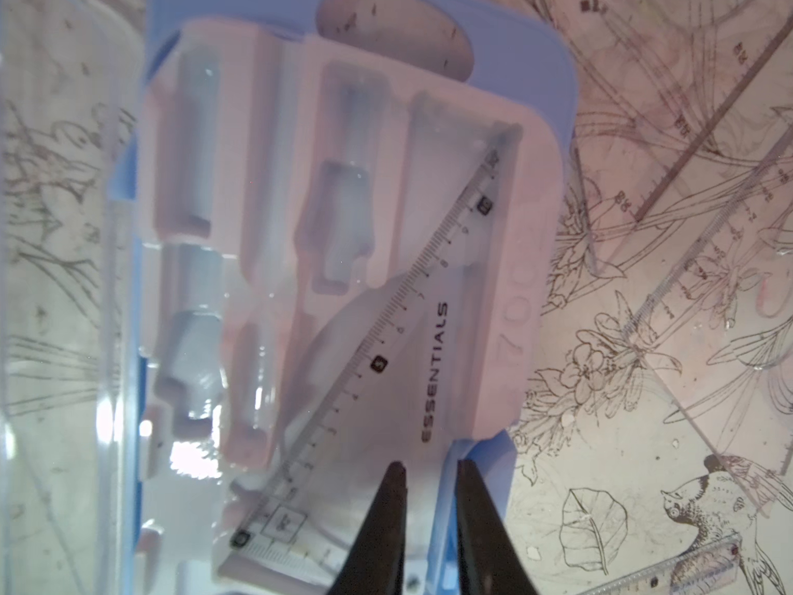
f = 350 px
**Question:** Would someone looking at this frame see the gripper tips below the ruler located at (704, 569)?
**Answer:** no

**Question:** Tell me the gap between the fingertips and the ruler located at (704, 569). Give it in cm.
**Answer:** 18.0 centimeters

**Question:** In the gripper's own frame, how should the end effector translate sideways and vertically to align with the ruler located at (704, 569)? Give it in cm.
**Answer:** 13.7 centimeters right, 11.1 centimeters down

